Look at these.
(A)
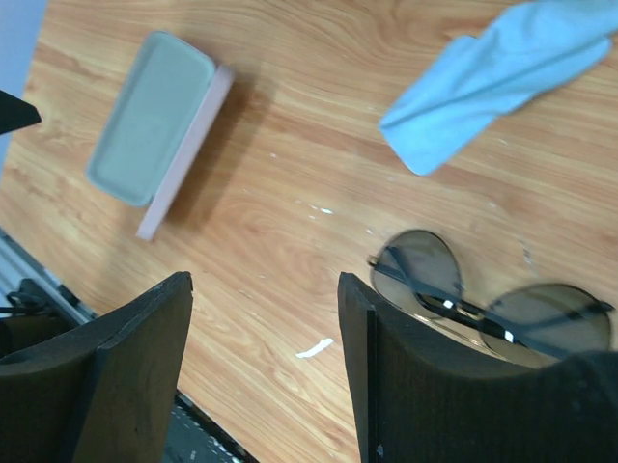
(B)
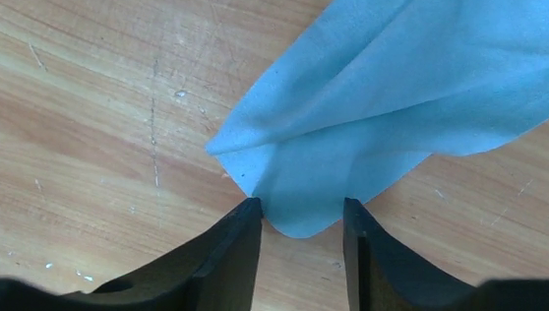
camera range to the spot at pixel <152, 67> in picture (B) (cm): 14.0
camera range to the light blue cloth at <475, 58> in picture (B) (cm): 12.0
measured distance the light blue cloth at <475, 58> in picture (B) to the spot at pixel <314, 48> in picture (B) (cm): 4.9
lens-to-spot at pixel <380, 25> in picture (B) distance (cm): 12.4
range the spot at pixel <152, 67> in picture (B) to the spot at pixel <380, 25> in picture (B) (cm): 7.3
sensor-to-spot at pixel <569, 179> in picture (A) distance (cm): 25.1
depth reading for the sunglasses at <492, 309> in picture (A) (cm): 26.5
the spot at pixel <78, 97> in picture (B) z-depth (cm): 14.7
